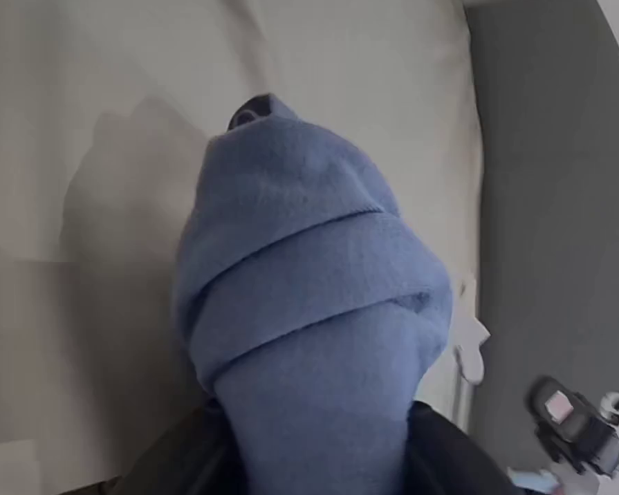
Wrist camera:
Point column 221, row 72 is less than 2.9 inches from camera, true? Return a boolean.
False

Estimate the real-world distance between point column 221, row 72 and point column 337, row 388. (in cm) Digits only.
15.7

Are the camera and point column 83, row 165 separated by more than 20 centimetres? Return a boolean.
False

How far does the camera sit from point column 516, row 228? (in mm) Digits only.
889

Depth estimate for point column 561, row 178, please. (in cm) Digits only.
85.7

